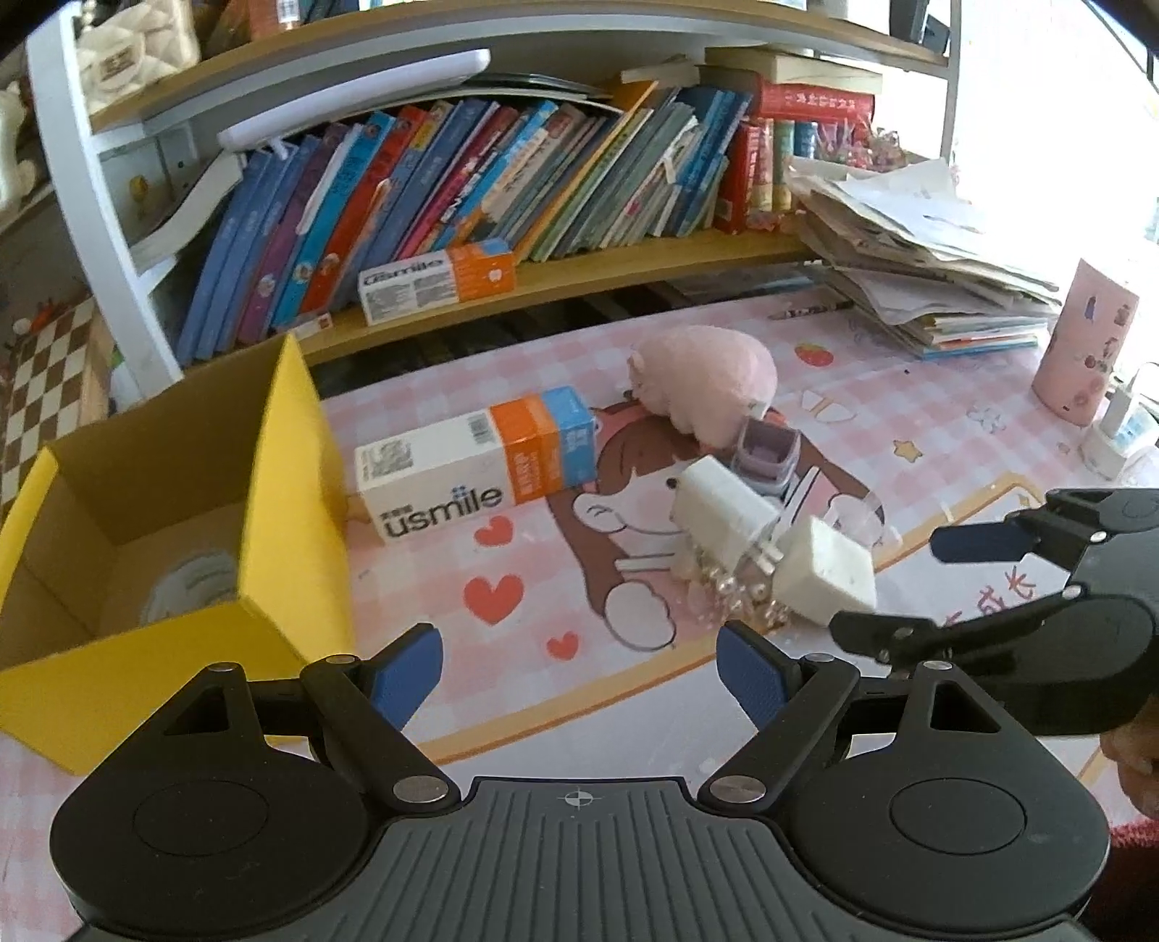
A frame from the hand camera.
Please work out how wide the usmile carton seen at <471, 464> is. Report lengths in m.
0.062 meters
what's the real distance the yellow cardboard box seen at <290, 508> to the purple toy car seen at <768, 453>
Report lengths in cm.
27.6 centimeters
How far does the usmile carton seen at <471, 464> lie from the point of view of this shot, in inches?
12.4 inches
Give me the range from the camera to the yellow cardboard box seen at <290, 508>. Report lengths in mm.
239 millimeters
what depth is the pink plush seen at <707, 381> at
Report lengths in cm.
33.5 centimeters
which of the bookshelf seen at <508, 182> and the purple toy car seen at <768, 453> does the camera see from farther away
The bookshelf
